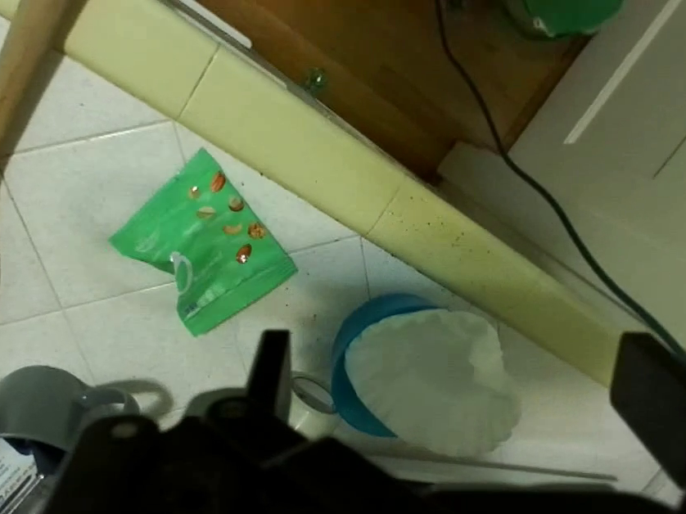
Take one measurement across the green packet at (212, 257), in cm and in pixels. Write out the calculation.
Actual size ~ 9.7 cm
Endpoints: (155, 193), (253, 302)
Size in the image = sqrt((253 - 155)**2 + (302 - 193)**2) = 147 px
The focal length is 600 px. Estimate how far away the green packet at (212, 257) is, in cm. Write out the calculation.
Depth = focal length * actual size / size in the image = 600 * 9.7 / 147 = 39.6 cm
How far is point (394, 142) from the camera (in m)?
1.300
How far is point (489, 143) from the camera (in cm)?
136.9
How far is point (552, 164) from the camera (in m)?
1.240
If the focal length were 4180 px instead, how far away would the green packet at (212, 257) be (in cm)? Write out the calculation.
Depth = focal length * actual size / size in the image = 4180 * 9.7 / 147 = 275.8 cm
